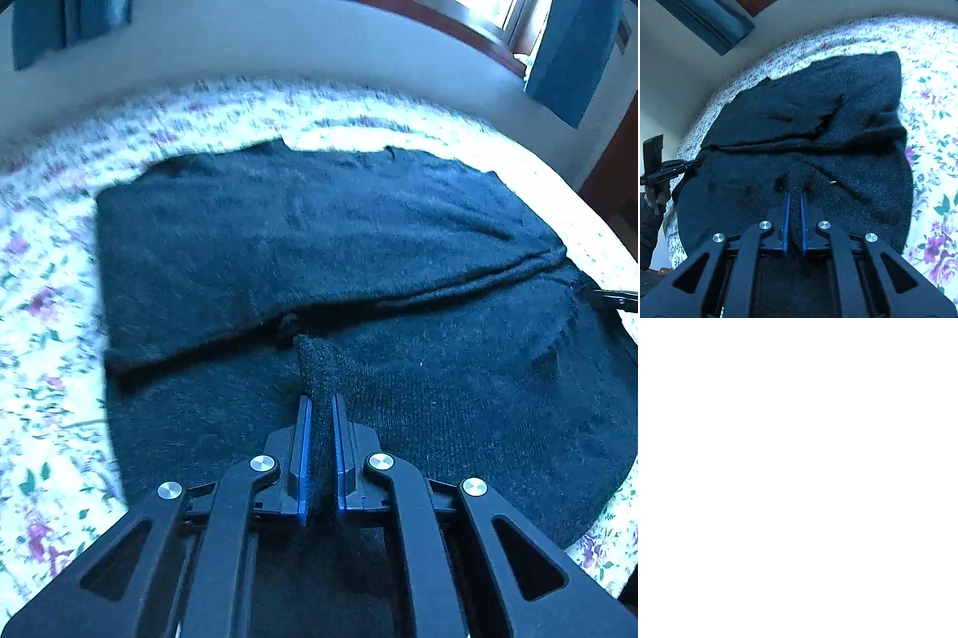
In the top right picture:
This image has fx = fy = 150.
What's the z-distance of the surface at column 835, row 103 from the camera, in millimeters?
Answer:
Depth: 177 mm.
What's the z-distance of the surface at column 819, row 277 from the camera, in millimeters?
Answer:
Depth: 90 mm.
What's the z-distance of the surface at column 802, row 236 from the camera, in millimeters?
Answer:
Depth: 73 mm.
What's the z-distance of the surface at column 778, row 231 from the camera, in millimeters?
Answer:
Depth: 77 mm.
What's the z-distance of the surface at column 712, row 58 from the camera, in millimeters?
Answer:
Depth: 745 mm.
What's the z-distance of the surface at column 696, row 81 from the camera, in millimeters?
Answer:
Depth: 939 mm.
